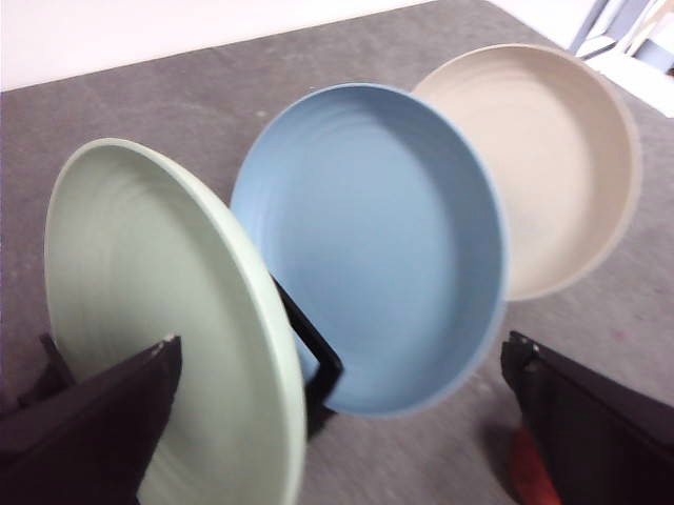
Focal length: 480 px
distance camera the green plate seen at x=147, y=295
(in metres) Just the number.
0.252
Given the spot at pixel x=543, y=218 and the blue plate seen at x=369, y=242, return the one farther from the camera.
spot at pixel x=543, y=218
What is the distance between the camera and the beige plate seen at x=537, y=158 in metres? Just the number.
0.390
From this vantage point, how far off is the spot at pixel x=364, y=471 in metres? Just the number.
0.322
Tell me which of the spot at pixel x=351, y=464 and the spot at pixel x=288, y=404 sits nearer to the lens.
spot at pixel x=288, y=404
the camera and the spot at pixel x=477, y=370 less than 0.2 m apart? Return a boolean.
false
